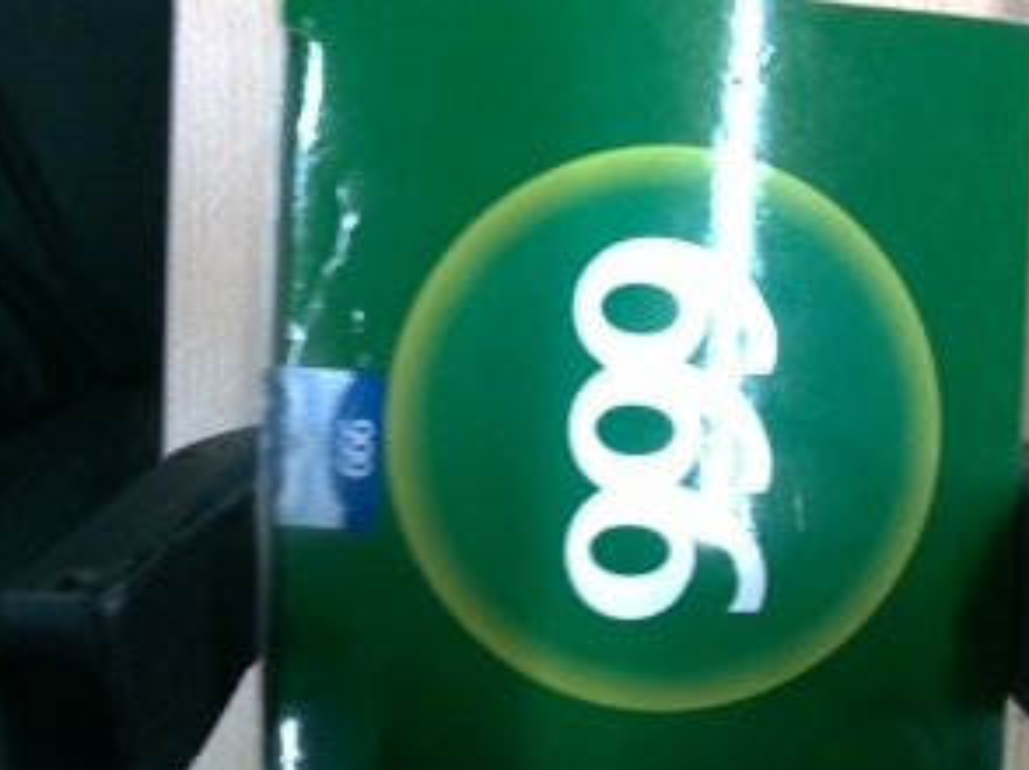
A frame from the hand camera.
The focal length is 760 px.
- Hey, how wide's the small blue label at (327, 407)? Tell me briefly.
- The true width of the small blue label at (327, 407) is 1.1cm.
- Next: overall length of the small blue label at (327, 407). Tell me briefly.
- Measured along its longest side, the small blue label at (327, 407) is about 1.5cm.
